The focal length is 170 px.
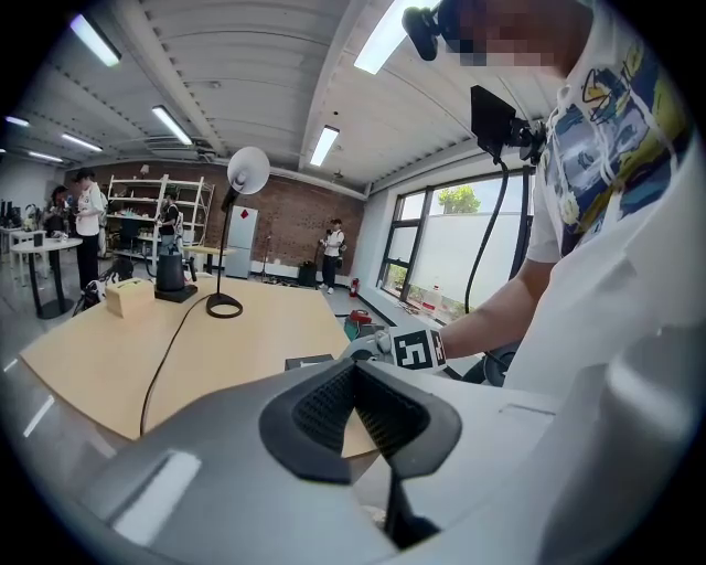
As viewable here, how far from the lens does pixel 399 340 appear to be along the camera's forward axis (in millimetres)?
233

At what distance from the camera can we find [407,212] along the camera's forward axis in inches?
126.44

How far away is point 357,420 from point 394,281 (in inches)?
125.21

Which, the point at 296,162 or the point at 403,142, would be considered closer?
the point at 403,142

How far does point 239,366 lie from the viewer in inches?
13.24

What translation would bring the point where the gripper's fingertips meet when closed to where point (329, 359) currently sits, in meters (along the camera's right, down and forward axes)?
(-0.068, 0.135, 0.265)

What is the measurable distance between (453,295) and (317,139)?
127.56 inches

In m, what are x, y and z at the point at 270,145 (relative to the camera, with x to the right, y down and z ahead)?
(-1.600, -2.611, 2.481)

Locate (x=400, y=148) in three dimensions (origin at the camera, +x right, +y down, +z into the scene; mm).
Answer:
(739, -2098, 2182)

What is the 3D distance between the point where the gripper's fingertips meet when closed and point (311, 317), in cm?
66.1

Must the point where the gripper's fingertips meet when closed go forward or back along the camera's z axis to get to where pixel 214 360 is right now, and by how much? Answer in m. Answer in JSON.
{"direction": "forward", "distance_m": 0.212}

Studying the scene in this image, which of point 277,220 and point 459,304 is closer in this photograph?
point 459,304

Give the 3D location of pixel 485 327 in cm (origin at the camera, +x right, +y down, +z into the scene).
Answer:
(24.7, 8.7, 26.0)

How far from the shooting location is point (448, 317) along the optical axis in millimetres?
2104

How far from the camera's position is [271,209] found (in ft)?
11.45

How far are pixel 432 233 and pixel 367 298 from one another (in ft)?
6.03

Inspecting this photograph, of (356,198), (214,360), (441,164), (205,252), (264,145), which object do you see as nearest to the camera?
(214,360)

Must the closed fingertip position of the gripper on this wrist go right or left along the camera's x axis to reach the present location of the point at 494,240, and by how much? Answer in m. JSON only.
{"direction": "right", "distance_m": 1.697}

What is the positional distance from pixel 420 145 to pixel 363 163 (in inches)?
50.76

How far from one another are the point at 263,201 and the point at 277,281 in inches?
76.19

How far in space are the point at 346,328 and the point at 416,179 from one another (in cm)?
271.7

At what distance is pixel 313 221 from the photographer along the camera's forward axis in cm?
390.7

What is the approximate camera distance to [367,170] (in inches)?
124.87

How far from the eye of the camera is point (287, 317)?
2.190ft

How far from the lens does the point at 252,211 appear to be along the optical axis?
9.454ft

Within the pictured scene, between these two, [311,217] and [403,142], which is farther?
[311,217]

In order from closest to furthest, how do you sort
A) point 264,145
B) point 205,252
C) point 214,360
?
point 214,360 → point 205,252 → point 264,145
